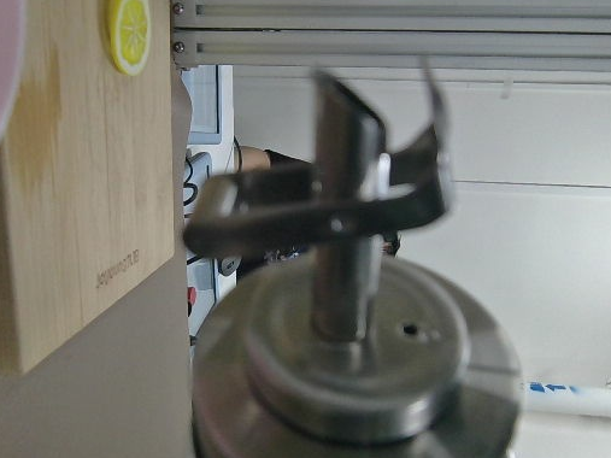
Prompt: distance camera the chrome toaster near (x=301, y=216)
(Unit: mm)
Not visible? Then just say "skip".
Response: skip

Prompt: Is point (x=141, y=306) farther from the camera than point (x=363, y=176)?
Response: Yes.

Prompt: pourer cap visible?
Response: Yes.

